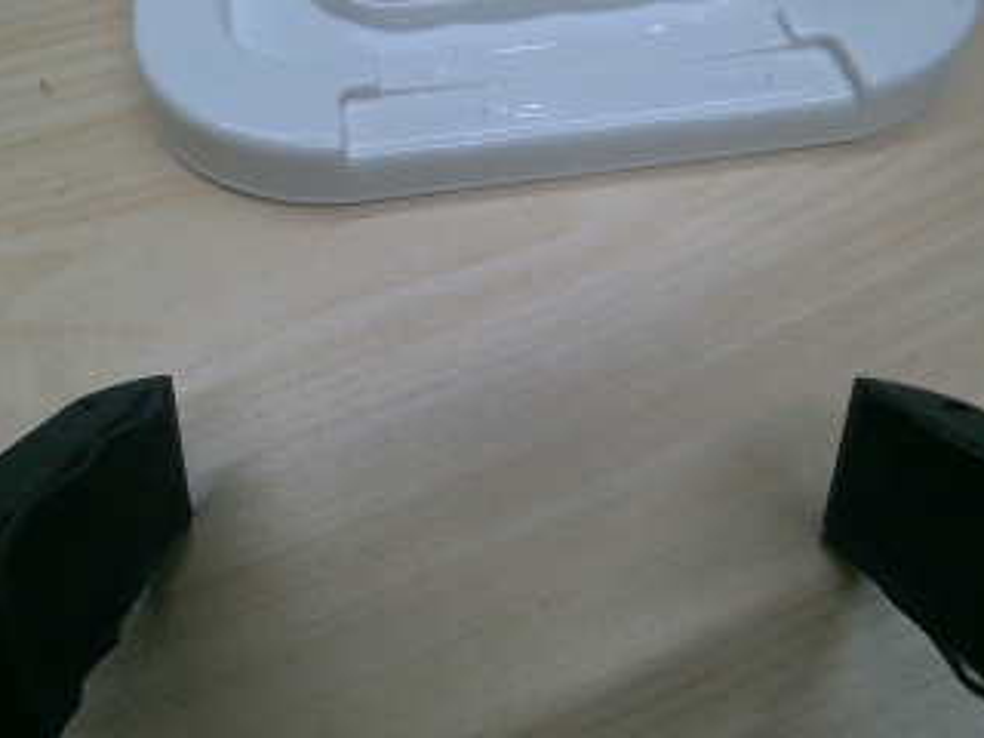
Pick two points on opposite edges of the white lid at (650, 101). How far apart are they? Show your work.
True size ≈ 14.5 cm
Edges: (152, 101), (930, 101)
Apparent size = 930 - 152 = 778 px
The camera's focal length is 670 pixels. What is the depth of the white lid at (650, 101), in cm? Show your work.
Distance from the camera = focal length · true size / apparent size = 670 · 14.5 / 778 = 12.5 cm
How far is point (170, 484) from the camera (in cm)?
8.1
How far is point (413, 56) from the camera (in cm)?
12.5
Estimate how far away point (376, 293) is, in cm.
11.4
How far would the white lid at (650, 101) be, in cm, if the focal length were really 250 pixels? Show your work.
Distance from the camera = focal length · true size / apparent size = 250 · 14.5 / 778 = 4.7 cm
